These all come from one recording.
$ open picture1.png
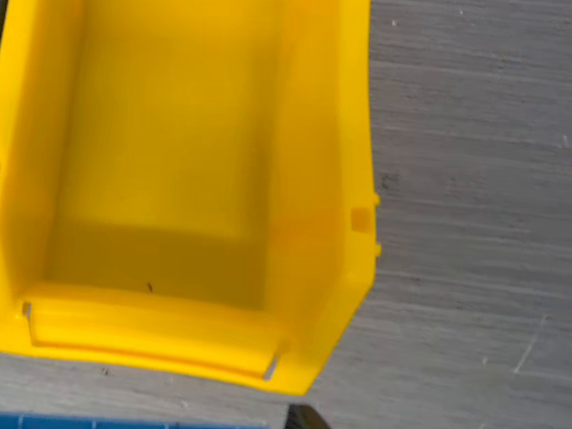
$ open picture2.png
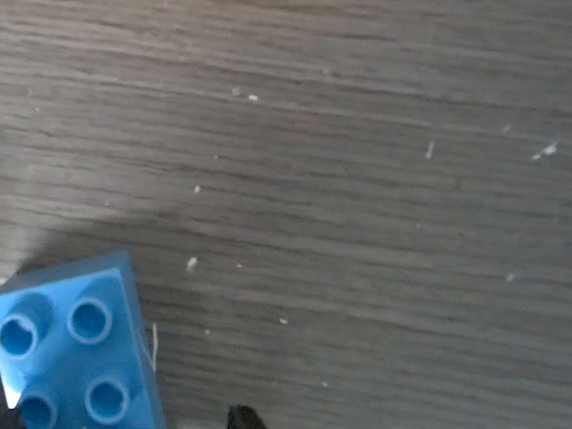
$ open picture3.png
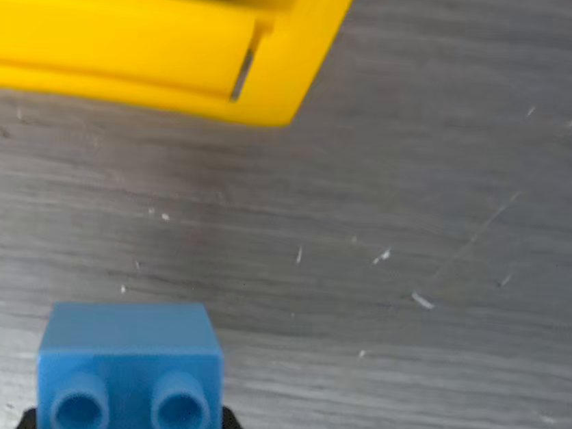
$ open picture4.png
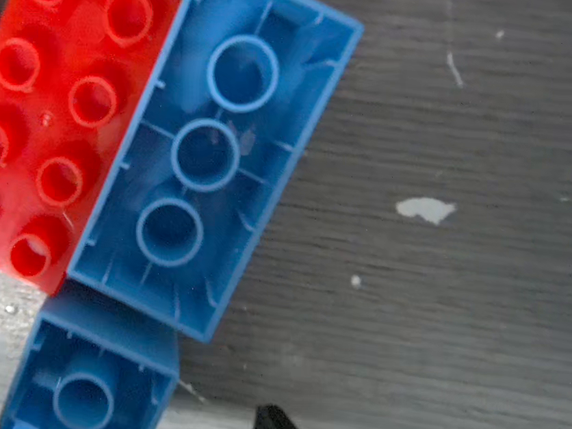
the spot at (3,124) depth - 77 mm
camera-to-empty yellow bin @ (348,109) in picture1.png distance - 156 mm
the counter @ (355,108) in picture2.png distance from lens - 118 mm
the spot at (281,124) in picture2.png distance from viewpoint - 115 mm
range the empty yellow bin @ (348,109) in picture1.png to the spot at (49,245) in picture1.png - 132 mm
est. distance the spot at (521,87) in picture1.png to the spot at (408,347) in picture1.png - 134 mm
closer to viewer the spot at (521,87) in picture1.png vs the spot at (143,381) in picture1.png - The spot at (143,381) in picture1.png
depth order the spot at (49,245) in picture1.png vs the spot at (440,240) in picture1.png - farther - The spot at (440,240) in picture1.png
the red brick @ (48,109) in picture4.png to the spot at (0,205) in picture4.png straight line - 21 mm
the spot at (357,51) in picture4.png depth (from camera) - 110 mm
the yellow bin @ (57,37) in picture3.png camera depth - 89 mm
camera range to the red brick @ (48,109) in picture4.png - 82 mm
